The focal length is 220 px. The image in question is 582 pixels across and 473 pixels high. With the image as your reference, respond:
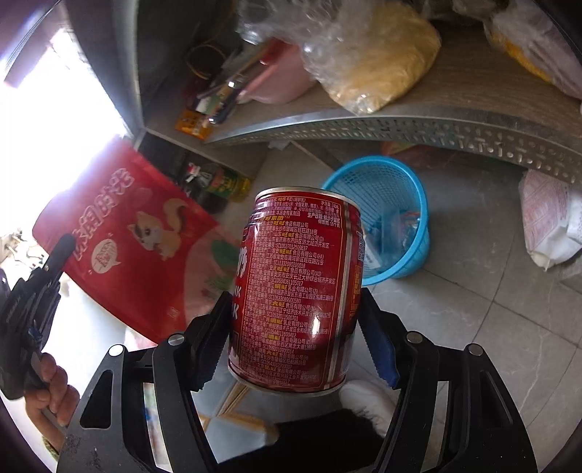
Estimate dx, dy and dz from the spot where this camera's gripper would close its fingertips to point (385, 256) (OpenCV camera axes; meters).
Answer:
(0.199, 0.002, 0.358)

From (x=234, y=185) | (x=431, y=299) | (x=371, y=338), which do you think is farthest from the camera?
(x=234, y=185)

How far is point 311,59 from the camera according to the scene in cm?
20.7

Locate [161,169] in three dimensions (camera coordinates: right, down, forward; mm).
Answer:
(-904, -463, 1236)

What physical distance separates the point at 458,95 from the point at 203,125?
3.189 ft

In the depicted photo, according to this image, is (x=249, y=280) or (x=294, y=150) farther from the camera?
(x=294, y=150)

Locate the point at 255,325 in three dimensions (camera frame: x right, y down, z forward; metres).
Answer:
(-0.017, 0.034, 0.084)

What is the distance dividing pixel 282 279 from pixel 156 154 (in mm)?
1539

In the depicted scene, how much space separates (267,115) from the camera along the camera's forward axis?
18.74 inches

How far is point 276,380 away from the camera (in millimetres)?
77

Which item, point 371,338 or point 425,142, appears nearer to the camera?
point 371,338

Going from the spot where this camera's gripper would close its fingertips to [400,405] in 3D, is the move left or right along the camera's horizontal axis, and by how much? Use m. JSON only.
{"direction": "right", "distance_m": 0.029}

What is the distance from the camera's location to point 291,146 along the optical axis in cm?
101.3

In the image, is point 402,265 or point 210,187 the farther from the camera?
point 210,187

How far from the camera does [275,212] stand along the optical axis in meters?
0.091

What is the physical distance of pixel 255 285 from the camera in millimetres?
88

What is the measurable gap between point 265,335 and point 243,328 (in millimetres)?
12

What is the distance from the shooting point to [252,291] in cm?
8.8

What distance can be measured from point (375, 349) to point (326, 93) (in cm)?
39.1

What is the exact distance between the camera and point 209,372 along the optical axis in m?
0.072

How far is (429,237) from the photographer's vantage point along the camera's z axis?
0.480 meters

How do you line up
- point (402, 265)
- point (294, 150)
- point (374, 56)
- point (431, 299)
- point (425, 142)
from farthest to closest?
point (294, 150) → point (431, 299) → point (402, 265) → point (425, 142) → point (374, 56)

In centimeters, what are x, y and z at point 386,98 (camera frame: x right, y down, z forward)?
(11.1, -17.6, 22.4)

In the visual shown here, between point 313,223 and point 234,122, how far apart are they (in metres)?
0.699

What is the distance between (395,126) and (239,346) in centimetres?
29.2

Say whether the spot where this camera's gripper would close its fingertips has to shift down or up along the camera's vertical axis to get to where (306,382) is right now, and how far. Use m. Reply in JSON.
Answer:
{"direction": "down", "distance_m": 0.021}

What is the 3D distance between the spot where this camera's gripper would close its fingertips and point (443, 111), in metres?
0.245
